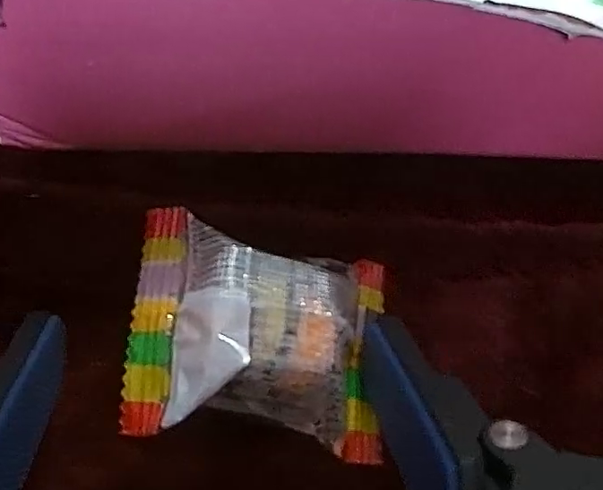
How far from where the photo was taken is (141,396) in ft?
0.334

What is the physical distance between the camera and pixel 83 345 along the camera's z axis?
0.109 meters

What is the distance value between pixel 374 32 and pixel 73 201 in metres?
0.077

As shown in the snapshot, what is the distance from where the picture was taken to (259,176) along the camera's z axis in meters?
0.135

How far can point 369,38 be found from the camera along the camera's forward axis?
0.106m

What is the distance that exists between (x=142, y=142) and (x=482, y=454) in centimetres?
9.7

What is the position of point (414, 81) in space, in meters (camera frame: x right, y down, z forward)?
(0.026, -0.036, 0.118)

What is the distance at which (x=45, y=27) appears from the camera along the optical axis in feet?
0.295

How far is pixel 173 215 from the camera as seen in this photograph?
0.388ft

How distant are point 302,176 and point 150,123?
0.134 feet

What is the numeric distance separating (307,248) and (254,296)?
0.027m

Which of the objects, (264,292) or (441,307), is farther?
(441,307)

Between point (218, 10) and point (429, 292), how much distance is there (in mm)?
84

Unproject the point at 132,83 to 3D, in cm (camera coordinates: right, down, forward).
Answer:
(-3.5, -3.3, 10.6)

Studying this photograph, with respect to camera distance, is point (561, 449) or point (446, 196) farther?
point (446, 196)

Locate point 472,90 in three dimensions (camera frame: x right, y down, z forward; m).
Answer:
(0.042, -0.036, 0.124)

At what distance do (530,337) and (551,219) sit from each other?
1.65 inches

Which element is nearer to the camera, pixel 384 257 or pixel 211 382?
pixel 211 382

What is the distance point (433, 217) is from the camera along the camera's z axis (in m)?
0.146

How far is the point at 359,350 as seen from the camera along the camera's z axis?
115mm

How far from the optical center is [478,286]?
14.1 cm
